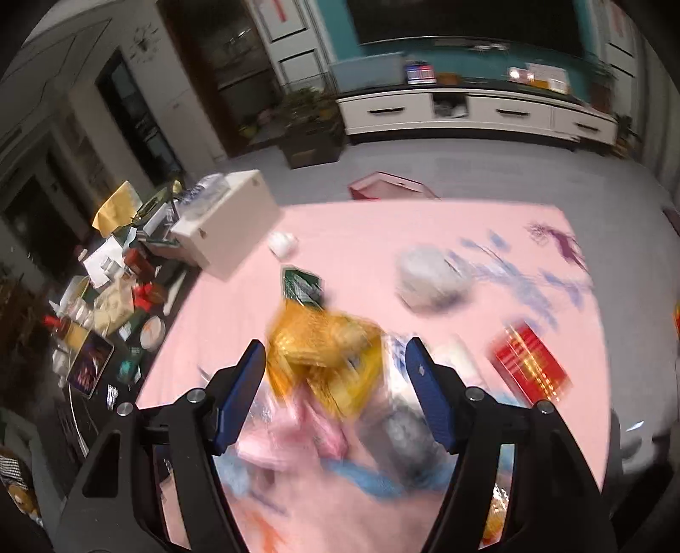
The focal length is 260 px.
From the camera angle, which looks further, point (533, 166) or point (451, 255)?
point (533, 166)

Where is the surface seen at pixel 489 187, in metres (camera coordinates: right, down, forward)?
(0.723, -0.421, 1.036)

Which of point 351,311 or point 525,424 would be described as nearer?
point 525,424

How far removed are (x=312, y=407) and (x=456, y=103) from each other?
1744 mm

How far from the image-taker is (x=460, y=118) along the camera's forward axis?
128.4 centimetres

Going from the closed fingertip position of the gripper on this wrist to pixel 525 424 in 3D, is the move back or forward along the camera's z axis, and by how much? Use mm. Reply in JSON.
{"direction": "back", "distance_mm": 74}

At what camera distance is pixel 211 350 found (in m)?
0.351

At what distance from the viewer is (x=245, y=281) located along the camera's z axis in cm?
42.6

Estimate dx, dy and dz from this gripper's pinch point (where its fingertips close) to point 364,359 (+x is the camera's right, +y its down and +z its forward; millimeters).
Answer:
(25, 44, 117)

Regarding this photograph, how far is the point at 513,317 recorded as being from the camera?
0.259 meters

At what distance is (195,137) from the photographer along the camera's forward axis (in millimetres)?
2218

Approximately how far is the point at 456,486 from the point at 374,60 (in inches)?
71.59

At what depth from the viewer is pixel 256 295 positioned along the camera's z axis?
398 millimetres

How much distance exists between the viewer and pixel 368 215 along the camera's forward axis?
0.448 m

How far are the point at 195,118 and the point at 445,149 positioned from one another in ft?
7.793

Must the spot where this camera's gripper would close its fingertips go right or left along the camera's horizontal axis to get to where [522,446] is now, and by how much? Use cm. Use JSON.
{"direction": "right", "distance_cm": 5.5}

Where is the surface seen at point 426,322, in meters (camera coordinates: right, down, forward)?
(0.106, 0.054, 0.293)

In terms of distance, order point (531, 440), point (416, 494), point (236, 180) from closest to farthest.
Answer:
point (531, 440) → point (416, 494) → point (236, 180)

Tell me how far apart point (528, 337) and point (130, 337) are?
67.1 cm

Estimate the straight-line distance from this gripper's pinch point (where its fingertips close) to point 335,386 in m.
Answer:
0.115

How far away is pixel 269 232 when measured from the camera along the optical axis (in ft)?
1.639

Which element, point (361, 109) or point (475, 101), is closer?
point (475, 101)

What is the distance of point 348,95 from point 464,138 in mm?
809

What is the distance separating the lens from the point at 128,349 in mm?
398

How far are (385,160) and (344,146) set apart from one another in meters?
0.455

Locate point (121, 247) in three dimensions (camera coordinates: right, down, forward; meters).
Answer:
(-0.614, -0.083, 0.555)

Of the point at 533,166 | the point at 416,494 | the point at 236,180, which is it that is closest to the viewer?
the point at 416,494
